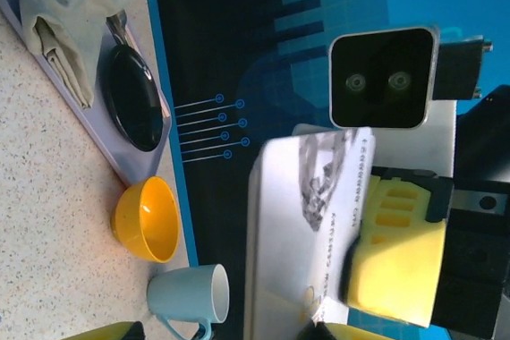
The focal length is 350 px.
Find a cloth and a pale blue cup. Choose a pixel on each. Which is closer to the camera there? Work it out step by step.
Cloth: at (63, 29), depth ≈ 32.0 cm
Pale blue cup: at (192, 293), depth ≈ 47.4 cm
Compare the depths: 32.0 < 47.4
Closer to the camera: cloth
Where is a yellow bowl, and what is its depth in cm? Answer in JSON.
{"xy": [139, 204], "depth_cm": 40.5}
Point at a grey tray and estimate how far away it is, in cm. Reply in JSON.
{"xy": [132, 164], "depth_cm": 49.9}
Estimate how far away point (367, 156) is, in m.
0.094
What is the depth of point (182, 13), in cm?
69.2
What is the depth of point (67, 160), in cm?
37.9
